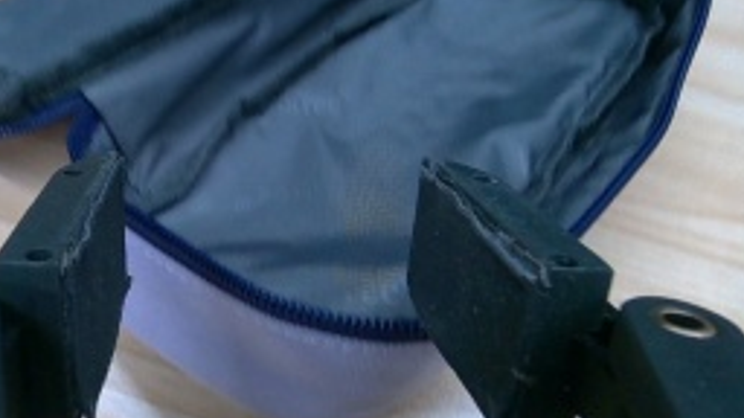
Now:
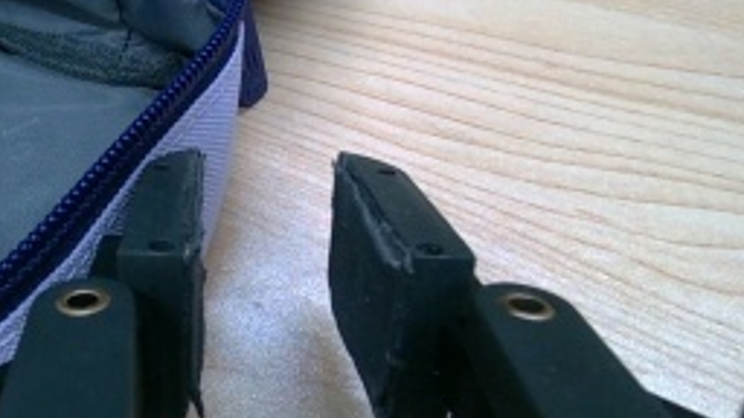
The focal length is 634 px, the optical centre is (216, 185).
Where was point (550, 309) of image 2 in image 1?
on the gripper
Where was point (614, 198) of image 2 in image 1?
hidden
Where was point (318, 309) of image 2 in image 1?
hidden
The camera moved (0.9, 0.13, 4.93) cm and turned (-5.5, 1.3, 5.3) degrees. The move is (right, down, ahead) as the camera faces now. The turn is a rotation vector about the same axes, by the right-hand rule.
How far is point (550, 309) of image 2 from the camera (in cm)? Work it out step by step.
Match in image 1: it moves with the camera, so can't triangulate
Depth by eye ≈ 6.8 cm
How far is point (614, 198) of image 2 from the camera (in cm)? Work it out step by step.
Match in image 1: hidden, so can't triangulate
Depth by eye ≈ 13.2 cm
